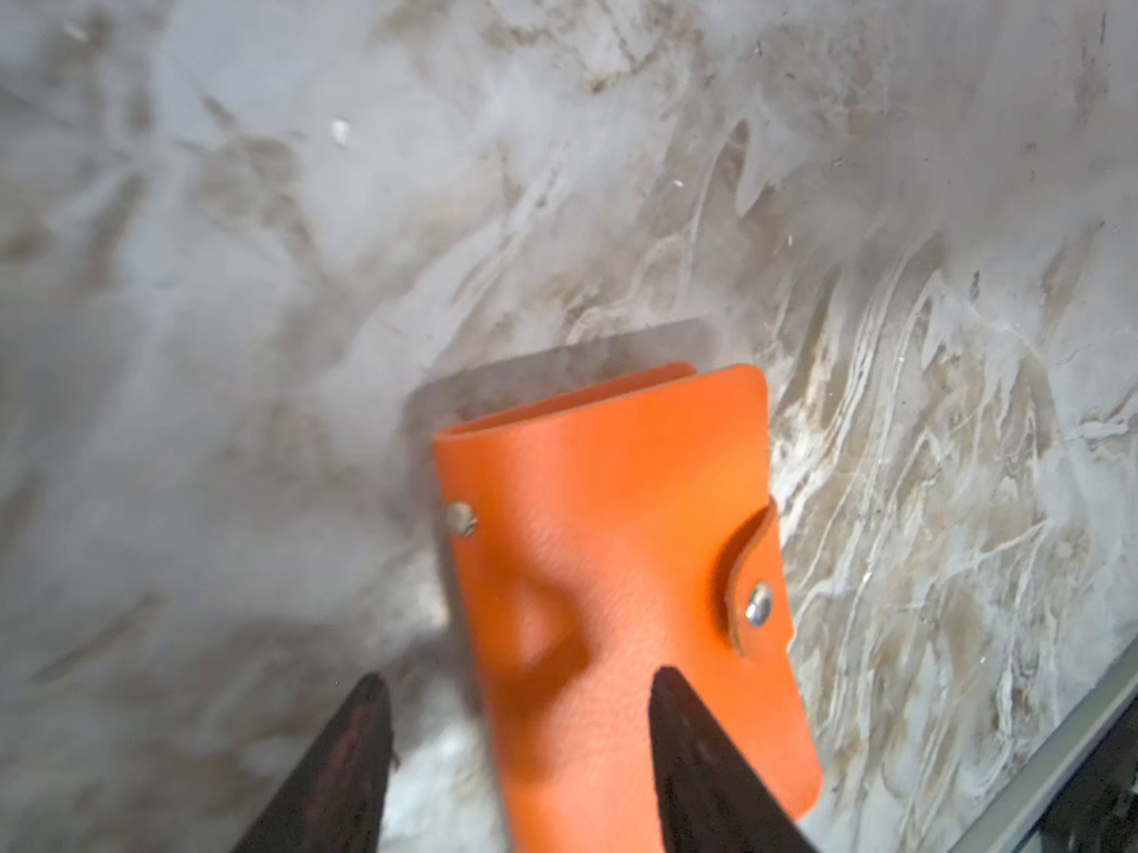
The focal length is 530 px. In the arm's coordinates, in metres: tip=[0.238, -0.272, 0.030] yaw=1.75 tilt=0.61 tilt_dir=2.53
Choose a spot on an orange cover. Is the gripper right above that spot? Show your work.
Orange cover: pixel (608, 494)
Spot straight below the gripper: (495, 688)
Offset right in the image ≈ 0.020 m
Offset up in the image ≈ 0.034 m
Image right, in the arm's axes = (cos(yaw), sin(yaw)) = (cos(1.75), sin(1.75)) = (-0.178, 0.984)
Image up, in the arm's axes = (-sin(yaw), cos(yaw)) = (-0.984, -0.178)
Move = offset right · image right + offset up · image up = 0.020 · (-0.178, 0.984) + 0.034 · (-0.984, -0.178) = (-0.037, 0.014) m
Target = tip + move = (0.238, -0.272) + (-0.037, 0.014) = (0.201, -0.258) m
Distance to move = √((-0.037)² + 0.014²) = 0.040 m
Lined up (within 0.02 m)? 0.040 ≥ 0.02, so no
